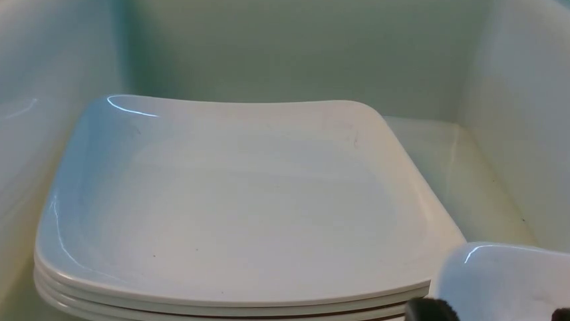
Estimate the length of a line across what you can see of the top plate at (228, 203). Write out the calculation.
Actual size ~ 23.3 cm
Opposite edges: (49, 197), (443, 208)
Size in pixels = sqrt((443 - 49)**2 + (208 - 197)**2) = 394 px
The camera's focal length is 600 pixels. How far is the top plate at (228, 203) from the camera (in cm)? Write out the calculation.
Depth = focal length * actual size / size in pixels = 600 * 23.3 / 394 = 35.5 cm
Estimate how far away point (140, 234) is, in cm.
34.1
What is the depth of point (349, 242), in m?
0.352
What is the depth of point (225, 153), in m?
0.434
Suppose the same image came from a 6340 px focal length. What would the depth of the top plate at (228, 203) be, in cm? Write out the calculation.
Depth = focal length * actual size / size in pixels = 6340 * 23.3 / 394 = 374.9 cm
